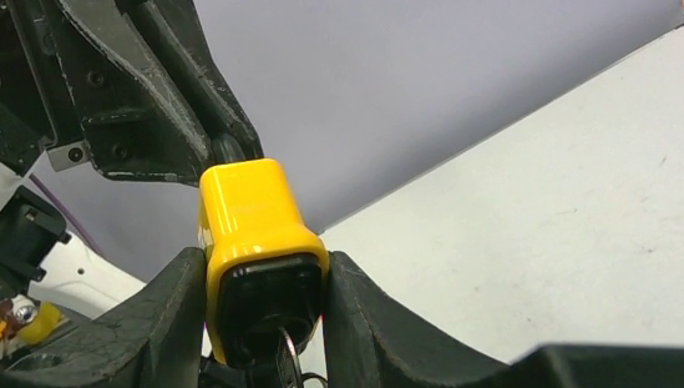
the spot at pixel <18, 145> depth from viewpoint - 13.0 inches
proximity winner the spot at pixel <673, 288> vs the spot at pixel <39, 119> - The spot at pixel <39, 119>
the spot at pixel <26, 346> depth estimate - 37.6 inches
deeper object, the spot at pixel <5, 169> vs the spot at pixel <555, 338> - The spot at pixel <555, 338>
est. distance the spot at pixel <26, 346> to the spot at pixel <18, 145> - 31.5 inches
the spot at pixel <101, 36> range from camera - 6.8 inches
